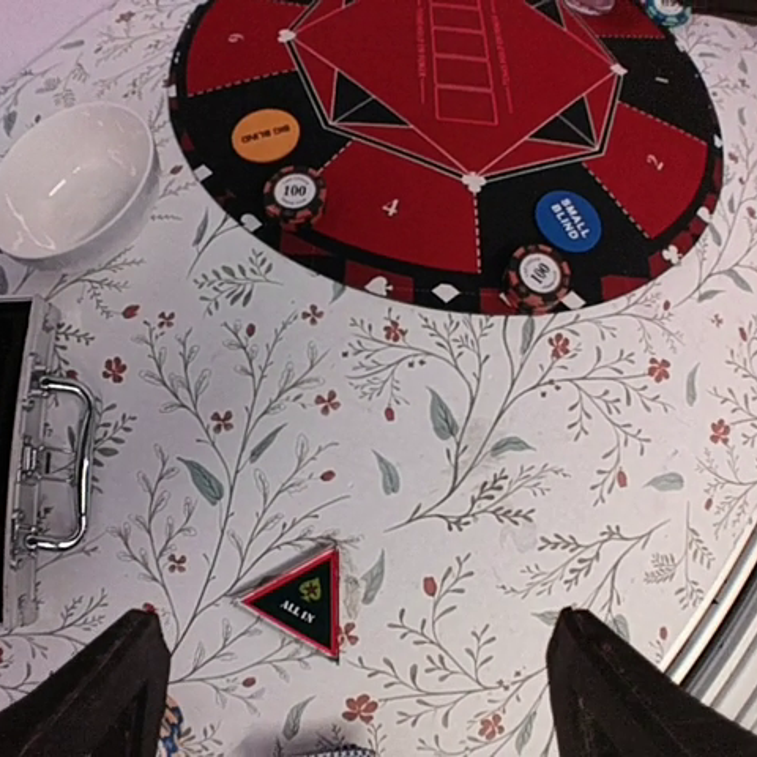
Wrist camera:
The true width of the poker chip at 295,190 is 1.5 in.
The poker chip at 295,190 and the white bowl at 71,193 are 6.1 in apart.
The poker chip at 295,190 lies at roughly 12.8 in from the camera.
